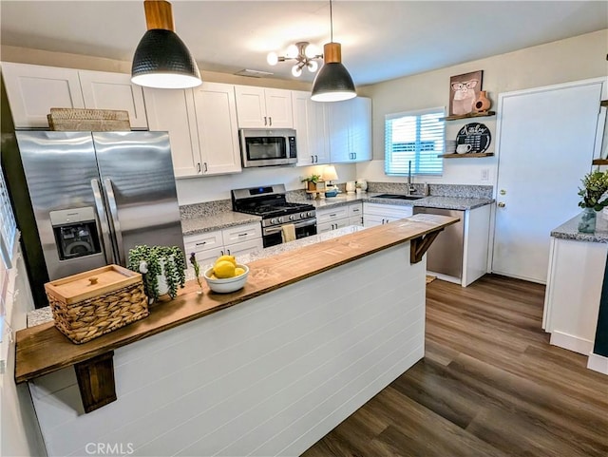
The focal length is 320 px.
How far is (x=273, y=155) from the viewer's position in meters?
3.79

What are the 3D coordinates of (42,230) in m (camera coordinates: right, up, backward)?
(-1.78, -0.01, -2.20)

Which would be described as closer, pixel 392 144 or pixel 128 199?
pixel 128 199

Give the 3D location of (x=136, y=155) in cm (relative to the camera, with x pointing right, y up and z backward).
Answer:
(-129, 56, -249)

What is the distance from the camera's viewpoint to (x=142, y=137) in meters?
2.50

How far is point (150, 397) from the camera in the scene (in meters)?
1.19

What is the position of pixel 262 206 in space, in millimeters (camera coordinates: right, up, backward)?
(-513, 271, -4023)

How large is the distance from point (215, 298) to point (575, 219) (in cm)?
312

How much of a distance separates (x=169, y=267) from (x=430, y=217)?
6.59ft

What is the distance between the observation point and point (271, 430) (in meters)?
1.61

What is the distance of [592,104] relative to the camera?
3.04m

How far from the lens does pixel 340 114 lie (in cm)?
446

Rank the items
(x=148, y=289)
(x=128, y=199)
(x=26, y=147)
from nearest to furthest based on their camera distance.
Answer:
1. (x=148, y=289)
2. (x=26, y=147)
3. (x=128, y=199)

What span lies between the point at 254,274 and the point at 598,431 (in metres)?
2.11

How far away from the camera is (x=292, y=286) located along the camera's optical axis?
1.60 metres

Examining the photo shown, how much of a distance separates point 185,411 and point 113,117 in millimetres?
2196

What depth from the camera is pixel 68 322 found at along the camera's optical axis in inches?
36.6

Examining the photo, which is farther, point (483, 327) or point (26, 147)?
point (483, 327)

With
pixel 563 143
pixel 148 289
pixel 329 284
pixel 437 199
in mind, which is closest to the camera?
pixel 148 289

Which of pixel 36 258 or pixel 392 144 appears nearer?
pixel 36 258

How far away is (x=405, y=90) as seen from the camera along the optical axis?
14.4ft

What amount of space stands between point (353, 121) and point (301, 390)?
3835 millimetres

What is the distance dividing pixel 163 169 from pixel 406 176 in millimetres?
3294
